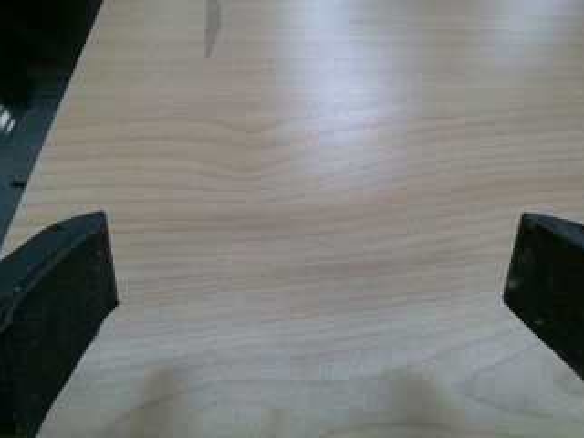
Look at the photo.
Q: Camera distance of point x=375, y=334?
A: 5.4 inches.
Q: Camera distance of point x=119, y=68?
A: 9.2 inches.
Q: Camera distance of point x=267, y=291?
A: 5.7 inches.
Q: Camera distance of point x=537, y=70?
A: 9.9 inches.
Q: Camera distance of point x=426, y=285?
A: 5.9 inches.
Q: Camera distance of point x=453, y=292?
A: 5.8 inches.
